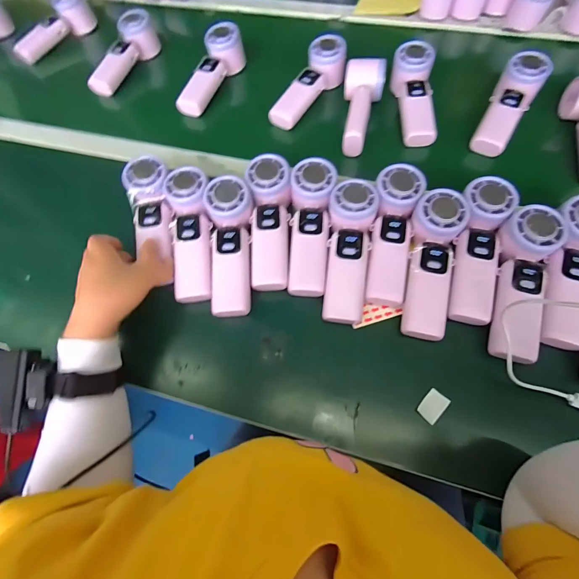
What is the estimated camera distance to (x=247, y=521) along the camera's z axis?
194 millimetres

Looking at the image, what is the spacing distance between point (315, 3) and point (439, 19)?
0.275 metres

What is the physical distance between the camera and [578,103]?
18.40 inches

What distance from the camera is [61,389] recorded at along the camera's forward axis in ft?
0.972

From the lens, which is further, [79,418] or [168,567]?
[79,418]

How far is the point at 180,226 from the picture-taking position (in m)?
0.403

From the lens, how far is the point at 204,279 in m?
0.383

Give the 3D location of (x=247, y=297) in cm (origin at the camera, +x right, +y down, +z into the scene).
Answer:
(-4.7, 0.9, 37.8)

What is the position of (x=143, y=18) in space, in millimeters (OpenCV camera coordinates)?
(-261, -484, 594)

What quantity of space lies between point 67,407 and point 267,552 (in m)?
0.220

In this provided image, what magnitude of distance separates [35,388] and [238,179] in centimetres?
29.4

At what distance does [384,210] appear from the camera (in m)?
0.397

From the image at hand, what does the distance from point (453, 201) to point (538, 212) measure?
0.088 meters

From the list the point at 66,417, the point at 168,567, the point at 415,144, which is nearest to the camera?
the point at 168,567

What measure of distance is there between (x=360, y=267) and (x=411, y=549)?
248 mm

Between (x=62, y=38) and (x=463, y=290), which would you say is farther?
(x=62, y=38)

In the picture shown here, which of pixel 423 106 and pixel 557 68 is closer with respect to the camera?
pixel 423 106

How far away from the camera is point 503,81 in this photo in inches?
19.41

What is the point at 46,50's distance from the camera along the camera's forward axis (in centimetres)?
65.4

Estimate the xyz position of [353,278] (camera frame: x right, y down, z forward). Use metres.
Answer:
(0.071, -0.012, 0.370)

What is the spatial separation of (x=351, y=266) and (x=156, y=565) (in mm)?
294

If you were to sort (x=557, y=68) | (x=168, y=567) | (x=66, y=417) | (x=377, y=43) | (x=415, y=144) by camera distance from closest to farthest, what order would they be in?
(x=168, y=567) < (x=66, y=417) < (x=415, y=144) < (x=557, y=68) < (x=377, y=43)

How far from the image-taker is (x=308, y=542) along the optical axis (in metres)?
0.192
